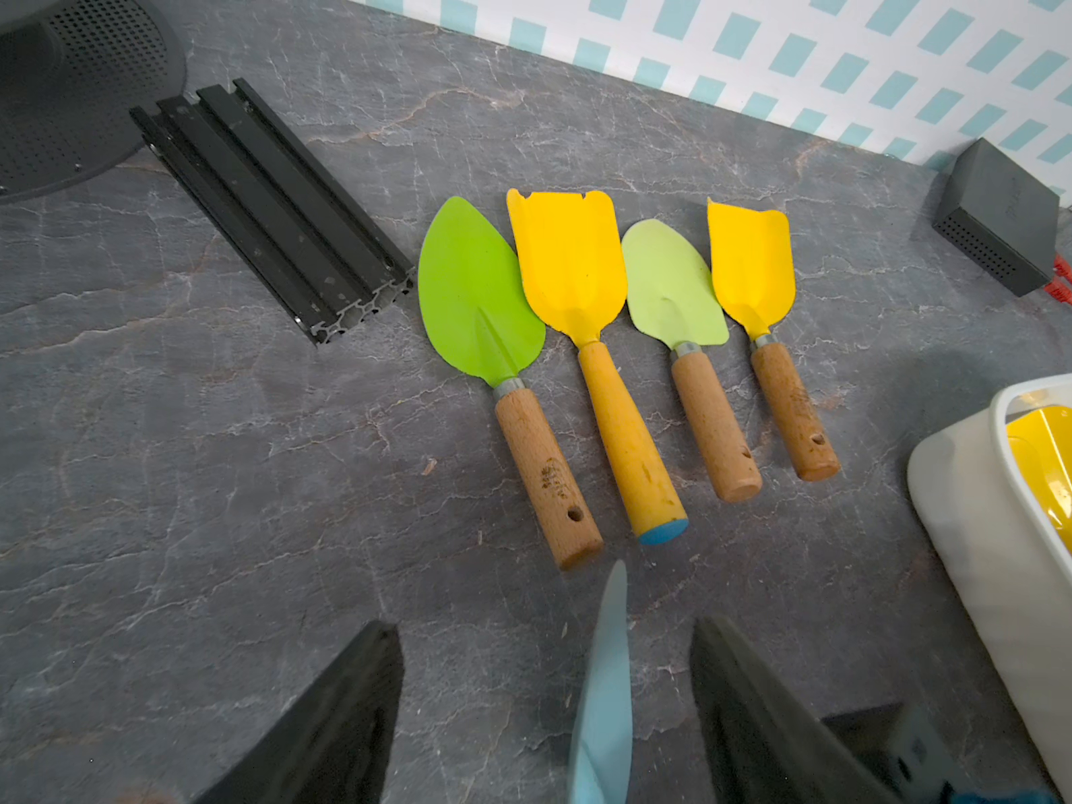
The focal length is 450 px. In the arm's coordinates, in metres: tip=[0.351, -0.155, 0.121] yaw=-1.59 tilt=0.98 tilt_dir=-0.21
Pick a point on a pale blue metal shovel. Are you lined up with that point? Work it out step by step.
Pale blue metal shovel: at (603, 726)
Going straight down, the gripper lands at: (470, 647)
Error right in the image ~ 0.050 m
Error up in the image ~ -0.025 m
Image right, in the arm's axes = (cos(yaw), sin(yaw)) = (cos(-1.59), sin(-1.59)) = (-0.019, -1.000)
Image up, in the arm's axes = (-sin(yaw), cos(yaw)) = (1.000, -0.019)
Move = error right * image right + error up * image up = 0.050 * (-0.019, -1.000) + (-0.025) * (1.000, -0.019) = (-0.026, -0.050) m
New position = tip + move = (0.351, -0.155) + (-0.026, -0.050) = (0.325, -0.205) m
Distance to move = sqrt((-0.026)**2 + (-0.050)**2) = 0.056 m
Lined up (within 0.02 m)? 0.056 >= 0.02, so no
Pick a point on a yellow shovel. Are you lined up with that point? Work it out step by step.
Yellow shovel: at (746, 234)
Going straight down, the gripper lands at: (470, 647)
Error right in the image ~ 0.173 m
Error up in the image ~ 0.239 m
Image right, in the arm's axes = (cos(yaw), sin(yaw)) = (cos(-1.59), sin(-1.59)) = (-0.019, -1.000)
Image up, in the arm's axes = (-sin(yaw), cos(yaw)) = (1.000, -0.019)
Move = error right * image right + error up * image up = 0.173 * (-0.019, -1.000) + 0.239 * (1.000, -0.019) = (0.236, -0.178) m
New position = tip + move = (0.351, -0.155) + (0.236, -0.178) = (0.587, -0.333) m
Distance to move = sqrt(0.236**2 + (-0.178)**2) = 0.296 m
Lined up (within 0.02 m)? 0.296 >= 0.02, so no
